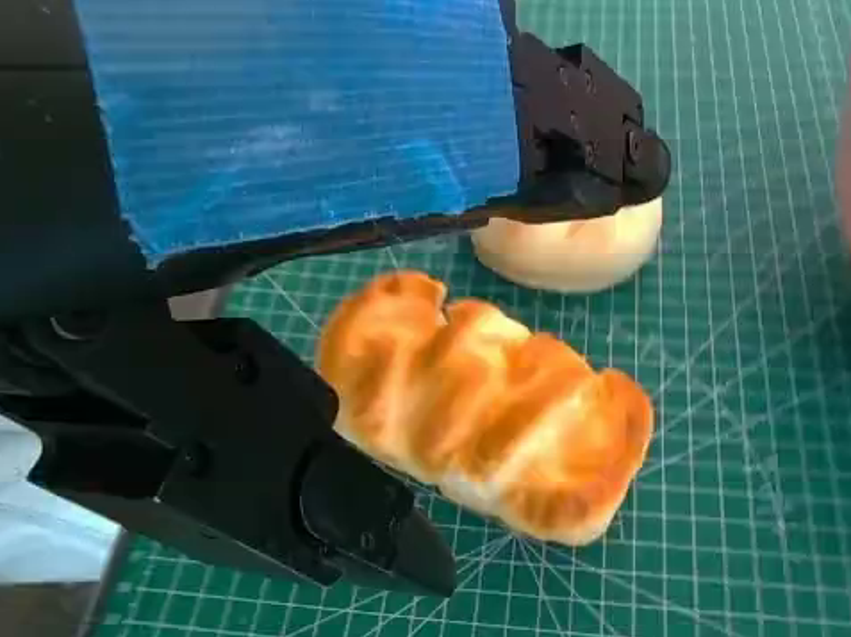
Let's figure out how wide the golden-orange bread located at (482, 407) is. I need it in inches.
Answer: 2.2 inches.
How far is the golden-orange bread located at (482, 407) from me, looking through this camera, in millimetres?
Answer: 201 millimetres.
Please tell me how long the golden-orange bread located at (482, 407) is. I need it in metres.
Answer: 0.106 metres.
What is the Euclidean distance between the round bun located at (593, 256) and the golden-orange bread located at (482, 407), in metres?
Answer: 0.081 metres.
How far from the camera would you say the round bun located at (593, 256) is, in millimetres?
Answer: 255 millimetres.
